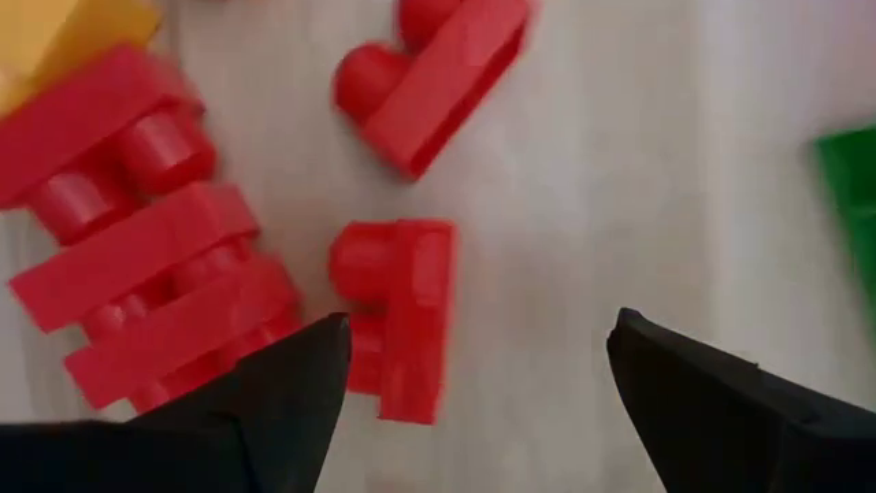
Imagine a barrier running down the left edge of the frame. Which would be nearer to it sideways, the yellow studded block at pixel (56, 32) or the red block at pixel (390, 264)?
the yellow studded block

Is it wrong to say the yellow studded block at pixel (56, 32) isn't to the right of the red block at pixel (390, 264)?
no

